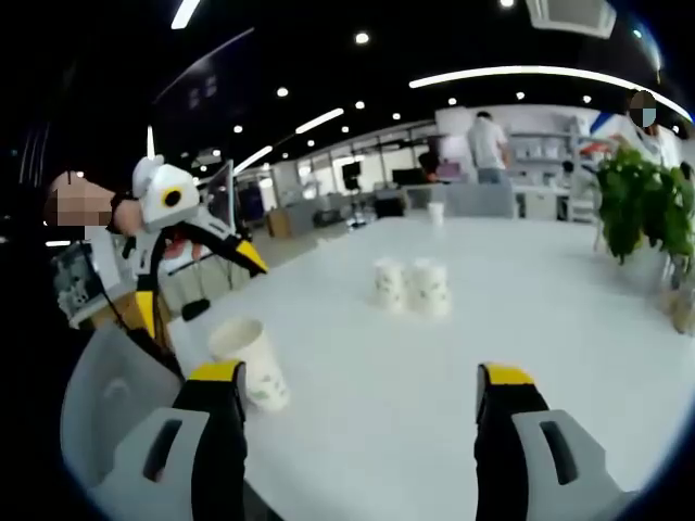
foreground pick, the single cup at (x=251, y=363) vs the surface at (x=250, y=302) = The single cup at (x=251, y=363).
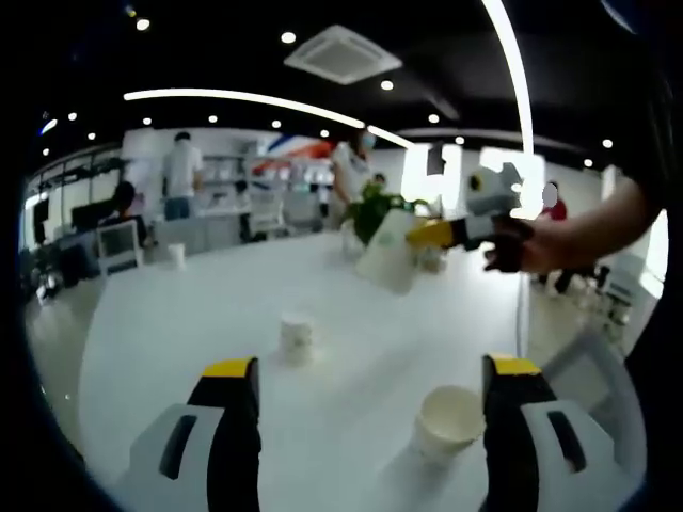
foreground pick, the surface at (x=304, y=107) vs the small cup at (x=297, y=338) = The small cup at (x=297, y=338).
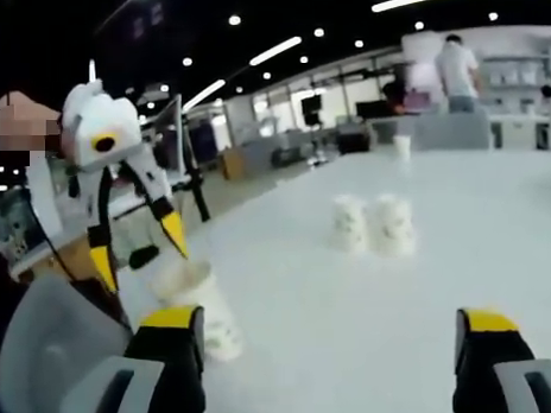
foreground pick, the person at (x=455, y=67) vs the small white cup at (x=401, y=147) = The small white cup.
